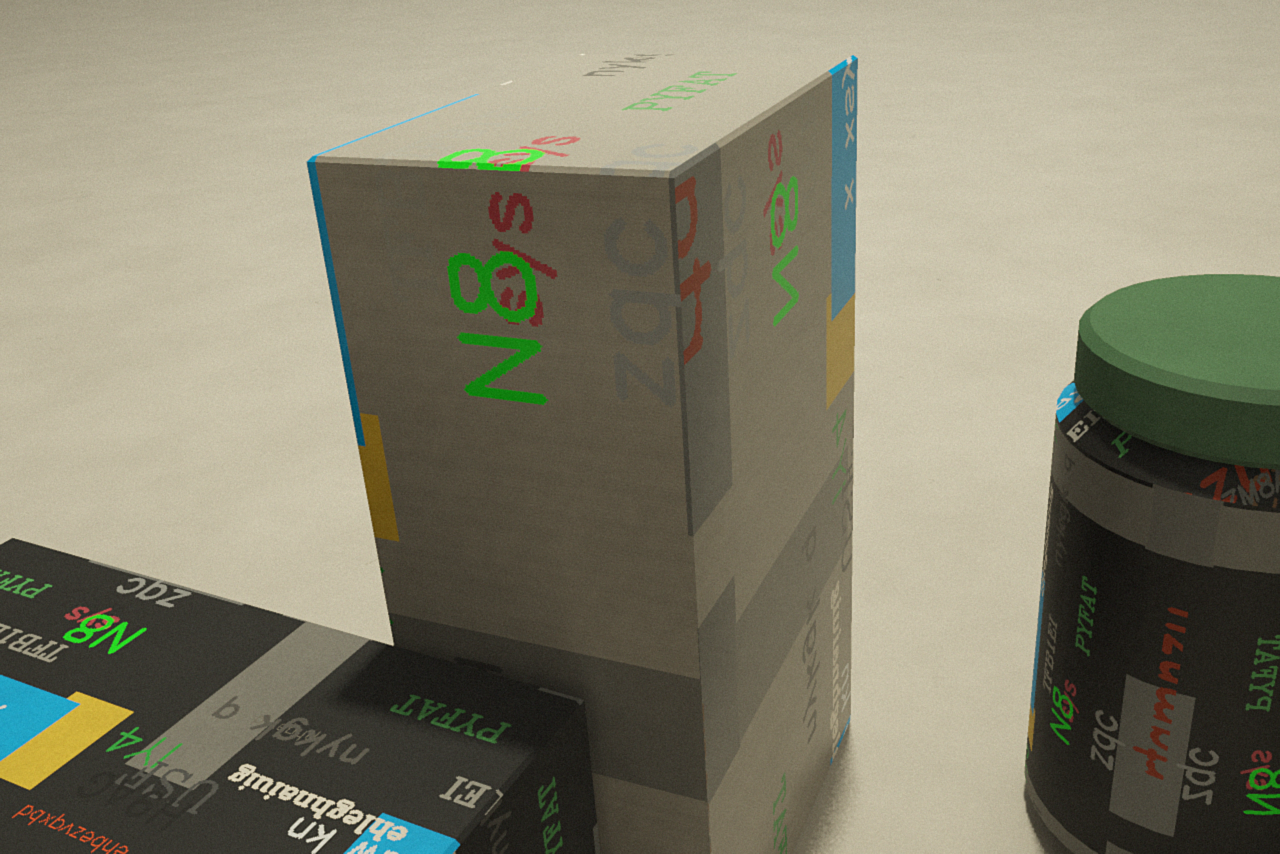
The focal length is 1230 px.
Along the camera's viewing axis, the spot at (100, 87) is 1411mm out.
The spot at (100, 87) lies at a distance from the spot at (737, 733) of about 1413mm.
The box located at (621, 414) sits 191mm from the camera.
The spot at (806, 457) appears at a camera distance of 252mm.
The camera sees the spot at (691, 225) at a depth of 179mm.
The spot at (986, 648) sits 348mm from the camera.
The estimated distance from the spot at (691, 225) to the box located at (621, 414) is 32mm.
The camera is separated from the spot at (1063, 719) by 262mm.
